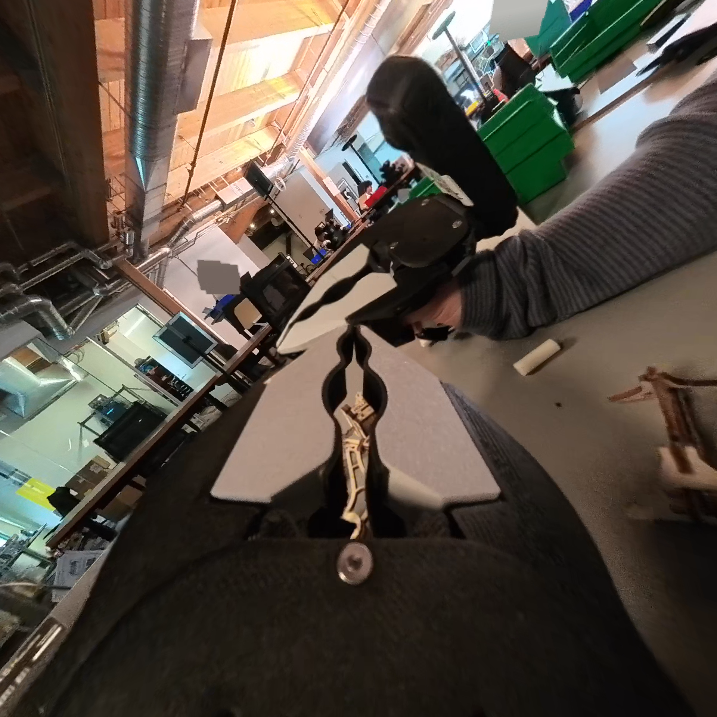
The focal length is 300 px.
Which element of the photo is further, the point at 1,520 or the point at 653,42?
the point at 1,520

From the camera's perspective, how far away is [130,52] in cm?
227.9

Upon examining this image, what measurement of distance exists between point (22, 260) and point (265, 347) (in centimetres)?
379.8

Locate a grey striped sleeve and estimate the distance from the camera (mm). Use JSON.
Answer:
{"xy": [582, 232], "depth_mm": 184}

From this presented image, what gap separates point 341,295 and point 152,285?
5449 mm

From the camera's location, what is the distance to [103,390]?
16.403 feet

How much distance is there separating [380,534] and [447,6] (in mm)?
6903

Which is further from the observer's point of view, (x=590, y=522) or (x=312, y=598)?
(x=590, y=522)

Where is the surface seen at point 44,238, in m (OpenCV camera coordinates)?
(-3.946, -1.511, 3.786)

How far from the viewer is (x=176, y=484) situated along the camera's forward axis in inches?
2.60

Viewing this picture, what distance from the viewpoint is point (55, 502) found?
4337 millimetres

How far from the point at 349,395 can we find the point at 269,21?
5.62m

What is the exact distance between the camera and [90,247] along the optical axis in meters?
4.17

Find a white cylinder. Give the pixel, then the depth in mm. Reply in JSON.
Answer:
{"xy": [537, 356], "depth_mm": 190}

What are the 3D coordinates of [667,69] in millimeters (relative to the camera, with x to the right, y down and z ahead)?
(412, -386, 401)

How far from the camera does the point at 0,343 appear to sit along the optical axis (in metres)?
3.50

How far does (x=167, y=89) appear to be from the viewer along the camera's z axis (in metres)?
2.54

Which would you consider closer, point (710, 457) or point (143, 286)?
point (710, 457)

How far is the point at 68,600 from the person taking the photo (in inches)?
15.15
